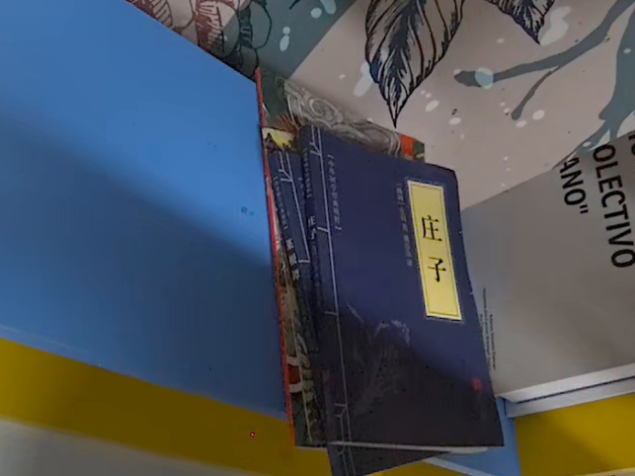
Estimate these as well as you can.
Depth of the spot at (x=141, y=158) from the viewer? Roughly 35.2 cm.
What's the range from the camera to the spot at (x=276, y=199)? Roughly 40.3 cm.
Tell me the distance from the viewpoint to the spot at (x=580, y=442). It's roughly 48.4 cm from the lens.
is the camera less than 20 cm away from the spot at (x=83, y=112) no
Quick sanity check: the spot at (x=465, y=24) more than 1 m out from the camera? no
